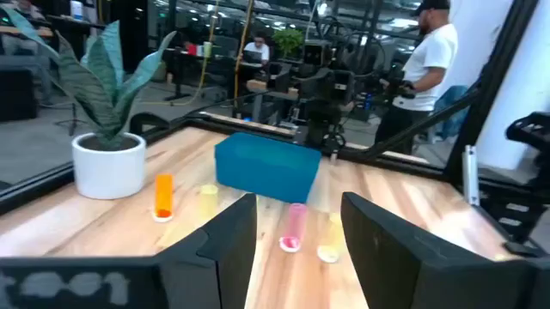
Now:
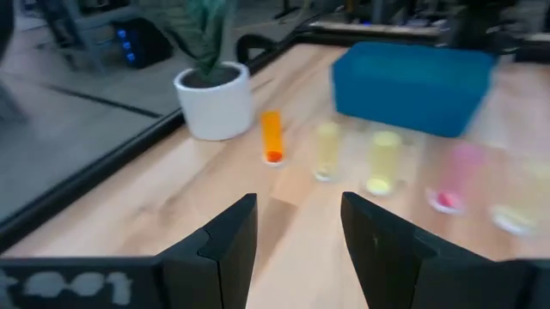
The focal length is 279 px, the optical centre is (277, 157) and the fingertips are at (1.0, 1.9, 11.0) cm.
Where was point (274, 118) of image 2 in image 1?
[167, 180]
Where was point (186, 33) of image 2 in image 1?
[97, 105]
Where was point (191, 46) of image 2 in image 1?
[99, 116]
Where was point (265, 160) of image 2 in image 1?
[154, 216]
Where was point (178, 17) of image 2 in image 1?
[94, 93]
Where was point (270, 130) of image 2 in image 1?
[162, 191]
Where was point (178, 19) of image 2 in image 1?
[94, 94]
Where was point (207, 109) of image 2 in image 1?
[102, 170]
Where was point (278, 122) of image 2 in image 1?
[170, 184]
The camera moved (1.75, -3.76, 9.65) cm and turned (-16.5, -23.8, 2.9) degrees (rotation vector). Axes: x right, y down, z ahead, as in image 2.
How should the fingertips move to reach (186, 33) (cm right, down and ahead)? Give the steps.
Same point in image 1: (97, 105)
Lens distortion: small
Corrected for the turn = (97, 105) rotated by (16.5, 23.8, -2.9) degrees = (221, 36)
Disparity in x = 221 - 186 = 35 px
Pixels from centre = 221 - 277 = -56 px
Depth = (focal length × move right - pixels from centre × move ahead) / disparity = (279 × 1.75 - (-56) × 9.65) / 35 = (488.25 - (-540.4)) / 35 = 1028.65 / 35 = 29.4 cm
Right of the camera = (x - centre x) × depth / focal length = (186 - 277) × 29.4 / 279 = -9.6 cm
Down from the camera = (y - centre y) × depth / focal length = (33 - 157) × 29.4 / 279 = -13.1 cm
Offset = (right, down, depth) - fingertips = (-9.6, -13.1, 29.4) - (1.0, 1.9, 11.0) = (-10.6, -15.0, 18.4) cm
If I closed now, would that point be between the fingertips? no
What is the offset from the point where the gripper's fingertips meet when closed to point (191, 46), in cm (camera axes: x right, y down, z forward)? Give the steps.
Same point in image 1: (99, 116)
Lens distortion: small
Corrected for the turn = (99, 116) rotated by (16.5, 23.8, -2.9) degrees = (224, 47)
Disparity in x = 224 - 191 = 33 px
Pixels from centre = 224 - 277 = -53 px
Depth = (focal length × move right - pixels from centre × move ahead) / disparity = (279 × 1.75 - (-53) × 9.65) / 33 = (488.25 - (-511.45)) / 33 = 999.7 / 33 = 30.3 cm
Right of the camera = (x - centre x) × depth / focal length = (191 - 277) × 30.3 / 279 = -9.3 cm
Down from the camera = (y - centre y) × depth / focal length = (46 - 157) × 30.3 / 279 = -12.1 cm
Offset = (right, down, depth) - fingertips = (-9.3, -12.1, 30.3) - (1.0, 1.9, 11.0) = (-10.3, -14.0, 19.3) cm
If I closed now, would that point be between the fingertips? no
